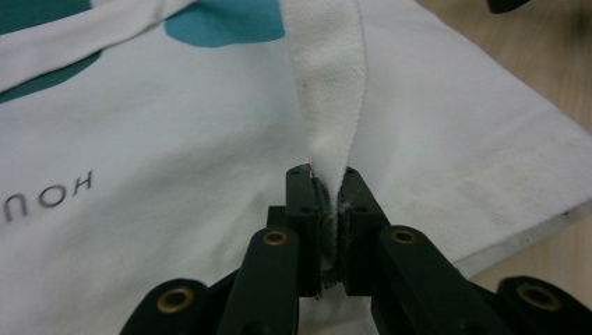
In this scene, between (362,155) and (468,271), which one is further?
(362,155)

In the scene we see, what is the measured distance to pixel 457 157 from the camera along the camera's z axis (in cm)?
16.1

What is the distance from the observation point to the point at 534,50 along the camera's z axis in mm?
227

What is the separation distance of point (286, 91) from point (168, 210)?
0.10 metres

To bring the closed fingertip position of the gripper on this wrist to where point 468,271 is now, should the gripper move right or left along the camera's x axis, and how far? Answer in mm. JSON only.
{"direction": "right", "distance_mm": 55}

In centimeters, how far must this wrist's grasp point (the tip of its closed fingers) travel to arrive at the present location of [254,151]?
6.8

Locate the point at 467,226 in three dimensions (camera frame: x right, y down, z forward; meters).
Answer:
(0.070, 0.024, 0.124)

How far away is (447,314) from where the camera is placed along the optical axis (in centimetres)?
5.1

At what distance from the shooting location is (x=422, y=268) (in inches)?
2.42

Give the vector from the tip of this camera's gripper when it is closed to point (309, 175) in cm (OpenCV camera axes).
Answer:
(-0.5, -0.5, -0.5)

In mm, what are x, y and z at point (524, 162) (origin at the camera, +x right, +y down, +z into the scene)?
(116, -3, 153)

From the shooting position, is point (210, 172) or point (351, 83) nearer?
point (351, 83)

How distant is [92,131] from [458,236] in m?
0.20

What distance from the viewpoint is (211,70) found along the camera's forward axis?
0.20m

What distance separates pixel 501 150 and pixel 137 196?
0.627 feet

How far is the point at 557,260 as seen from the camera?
13.4cm

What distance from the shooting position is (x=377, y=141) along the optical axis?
0.17m

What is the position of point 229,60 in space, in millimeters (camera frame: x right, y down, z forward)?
(-46, -74, 210)

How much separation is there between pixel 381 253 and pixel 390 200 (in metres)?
0.08

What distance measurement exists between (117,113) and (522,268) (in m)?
0.23

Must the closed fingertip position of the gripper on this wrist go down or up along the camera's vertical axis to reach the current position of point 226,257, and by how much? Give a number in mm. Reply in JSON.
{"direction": "down", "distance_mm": 30}

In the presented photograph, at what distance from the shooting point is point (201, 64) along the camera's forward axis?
208mm

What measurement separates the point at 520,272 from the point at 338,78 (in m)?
0.10

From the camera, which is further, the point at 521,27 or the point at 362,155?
the point at 521,27

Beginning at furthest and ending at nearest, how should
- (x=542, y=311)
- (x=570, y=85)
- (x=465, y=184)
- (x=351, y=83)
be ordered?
(x=570, y=85) → (x=465, y=184) → (x=351, y=83) → (x=542, y=311)

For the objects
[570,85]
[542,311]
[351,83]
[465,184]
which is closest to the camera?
[542,311]

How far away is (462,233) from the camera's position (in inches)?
4.74
